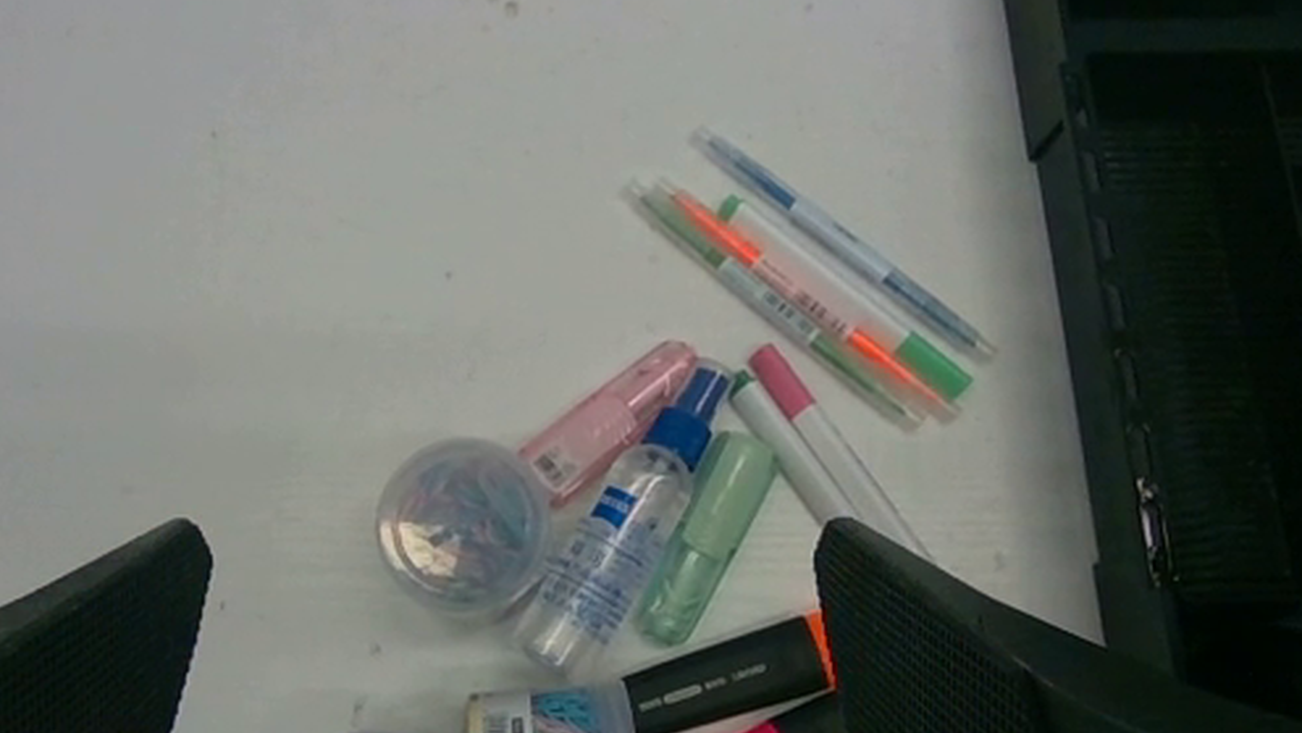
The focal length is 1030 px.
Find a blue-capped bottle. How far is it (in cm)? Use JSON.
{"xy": [594, 584], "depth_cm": 36.2}
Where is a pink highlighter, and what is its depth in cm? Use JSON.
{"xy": [576, 447], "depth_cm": 39.3}
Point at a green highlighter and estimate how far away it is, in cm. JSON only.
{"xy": [738, 466], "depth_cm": 39.0}
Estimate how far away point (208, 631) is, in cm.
38.6
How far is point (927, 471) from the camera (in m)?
0.399
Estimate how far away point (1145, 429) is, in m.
0.354
